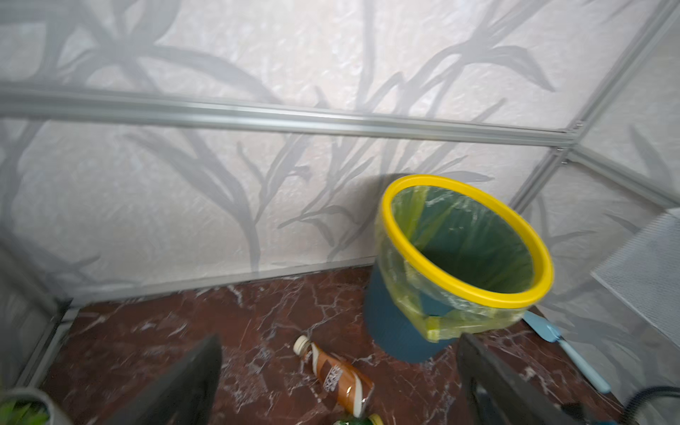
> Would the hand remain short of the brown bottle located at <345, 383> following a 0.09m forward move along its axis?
Yes
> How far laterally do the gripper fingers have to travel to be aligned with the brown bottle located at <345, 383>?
For the brown bottle located at <345, 383>: 0.016m to the right.
